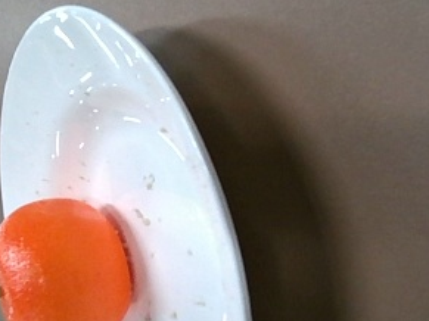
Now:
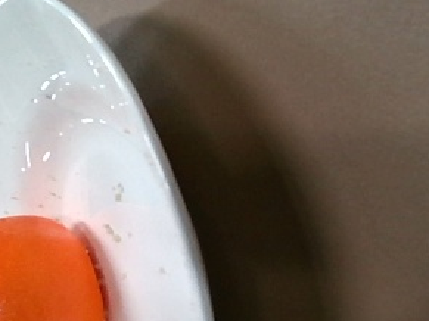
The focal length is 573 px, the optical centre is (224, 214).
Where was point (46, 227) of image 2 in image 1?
[80, 209]
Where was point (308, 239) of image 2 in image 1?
[324, 233]
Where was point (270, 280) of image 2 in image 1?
[289, 265]
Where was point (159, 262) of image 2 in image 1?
[188, 245]
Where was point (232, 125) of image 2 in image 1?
[260, 134]
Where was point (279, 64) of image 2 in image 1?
[305, 87]
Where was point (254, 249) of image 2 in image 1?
[275, 239]
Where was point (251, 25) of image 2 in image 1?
[281, 52]
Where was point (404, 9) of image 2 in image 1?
[414, 58]
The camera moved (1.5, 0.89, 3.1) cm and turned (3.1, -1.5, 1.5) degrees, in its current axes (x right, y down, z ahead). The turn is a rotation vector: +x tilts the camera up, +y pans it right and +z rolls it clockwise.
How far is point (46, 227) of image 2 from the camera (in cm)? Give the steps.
In image 1: (80, 209)
Lens distortion: small
Without the rotation = (80, 209) rotated by (-3.1, 1.5, -1.5) degrees = (96, 244)
Disparity in x = 96 - 46 = 50 px
Pixels from centre = 96 - 224 = -128 px
Depth = (focal length * move right - pixels from centre * move ahead) / disparity = (573 * 1.5 - (-128) * 3.1) / 50 = (859.5 - (-396.8)) / 50 = 1256.3 / 50 = 25.1 cm
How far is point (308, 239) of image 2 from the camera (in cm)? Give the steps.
In image 1: (324, 233)
Lens distortion: small
Without the rotation = (324, 233) rotated by (-3.1, 1.5, -1.5) degrees = (341, 261)
Disparity in x = 341 - 308 = 33 px
Pixels from centre = 341 - 224 = 117 px
Depth = (focal length * move right - pixels from centre * move ahead) / disparity = (573 * 1.5 - 117 * 3.1) / 33 = (859.5 - 362.7) / 33 = 496.8 / 33 = 15.1 cm
